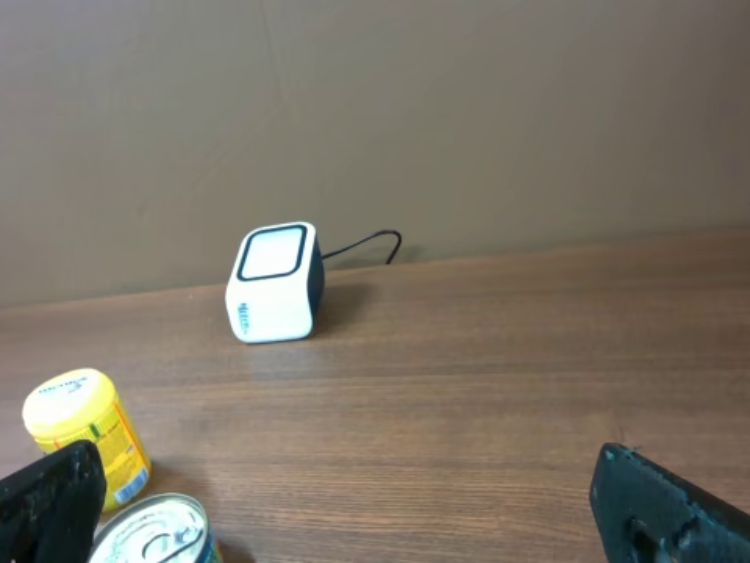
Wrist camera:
The tin can at (157, 532) is the target. Does the white barcode scanner at (278, 272) need to go farther from the camera or closer to it to reach it? Select one.
(a) farther (b) closer
=> (b) closer
Where is the white barcode scanner at (278, 272) relative to the tin can at (157, 532) in the image, left or right?
(a) right (b) left
=> (a) right
Is the yellow jar at (74, 408) farther left than the robot hand?
(a) Yes (b) No
=> (a) Yes
The yellow jar at (74, 408) is fixed. To meet it, should the white barcode scanner at (278, 272) go farther from the camera or closer to the camera? Select one of those two.
(a) closer (b) farther
=> (a) closer
Which direction in the image, down or up, should the yellow jar at (74, 408) be moved toward the white barcode scanner at (278, 272)?
(a) up (b) down
=> (a) up
Up or down in the image: which way must the yellow jar at (74, 408) move to reach the tin can at (157, 532)?
(a) down (b) up
=> (a) down
